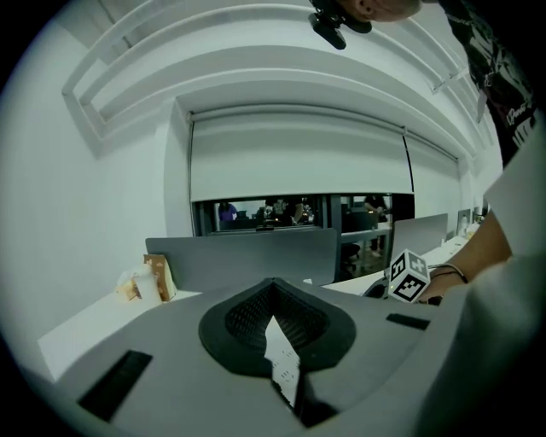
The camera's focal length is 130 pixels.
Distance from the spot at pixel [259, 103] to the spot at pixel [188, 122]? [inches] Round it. 19 inches
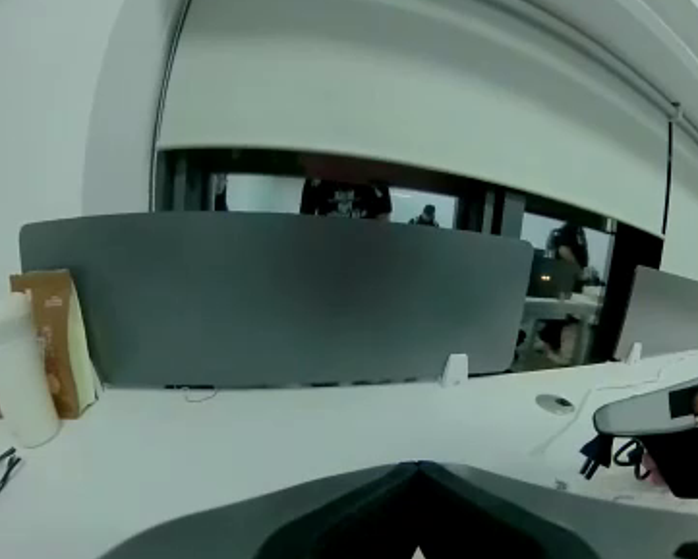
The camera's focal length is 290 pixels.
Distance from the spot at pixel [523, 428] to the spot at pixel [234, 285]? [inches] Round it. 17 inches
